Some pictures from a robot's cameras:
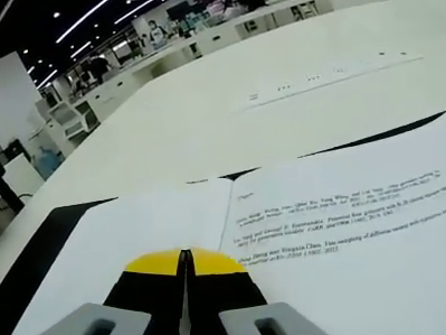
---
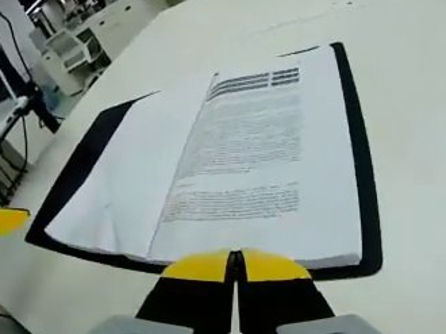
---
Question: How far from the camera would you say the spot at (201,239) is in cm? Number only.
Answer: 23.6

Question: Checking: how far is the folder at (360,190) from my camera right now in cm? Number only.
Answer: 20.8

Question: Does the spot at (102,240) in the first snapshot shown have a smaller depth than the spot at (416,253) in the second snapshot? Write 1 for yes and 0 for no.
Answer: 0

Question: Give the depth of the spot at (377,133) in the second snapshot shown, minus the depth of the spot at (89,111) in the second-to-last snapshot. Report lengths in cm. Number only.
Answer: -239.9

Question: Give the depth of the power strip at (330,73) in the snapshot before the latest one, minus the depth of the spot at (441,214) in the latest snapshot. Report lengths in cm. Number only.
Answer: 11.2

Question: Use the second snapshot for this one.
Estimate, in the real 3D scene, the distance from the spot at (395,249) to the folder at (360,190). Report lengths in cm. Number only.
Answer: 5.8

